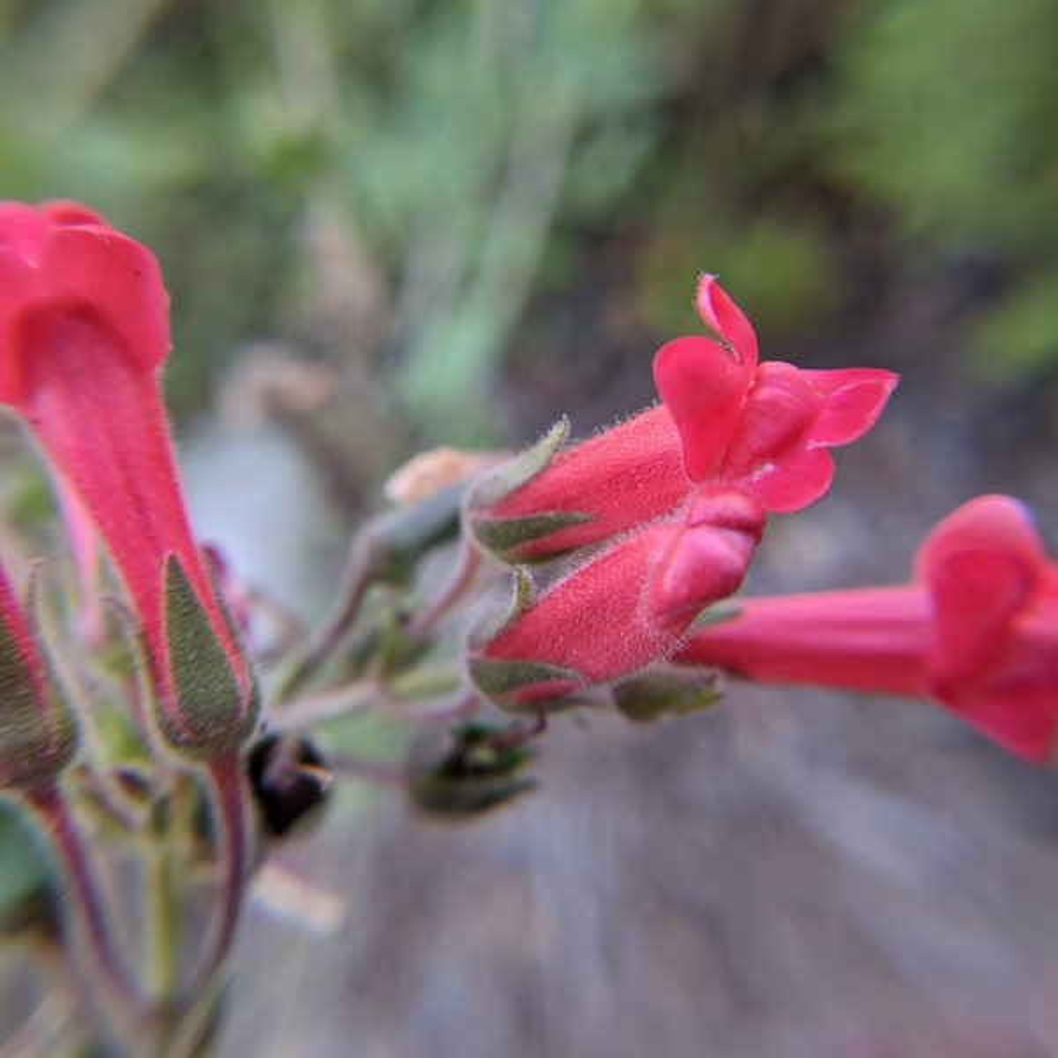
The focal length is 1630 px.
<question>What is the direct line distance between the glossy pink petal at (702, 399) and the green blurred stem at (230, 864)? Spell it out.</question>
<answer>three centimetres</answer>
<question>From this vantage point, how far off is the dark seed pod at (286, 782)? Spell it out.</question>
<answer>eight centimetres</answer>
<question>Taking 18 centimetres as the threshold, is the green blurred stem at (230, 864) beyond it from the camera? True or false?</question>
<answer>false</answer>
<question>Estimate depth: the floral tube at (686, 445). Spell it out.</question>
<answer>seven centimetres</answer>
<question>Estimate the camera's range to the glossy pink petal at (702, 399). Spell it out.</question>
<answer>seven centimetres</answer>
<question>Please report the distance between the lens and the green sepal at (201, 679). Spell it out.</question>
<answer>seven centimetres</answer>
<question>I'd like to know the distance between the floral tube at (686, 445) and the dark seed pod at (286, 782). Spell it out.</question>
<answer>three centimetres</answer>
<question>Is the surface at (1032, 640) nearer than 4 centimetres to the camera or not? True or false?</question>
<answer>false</answer>
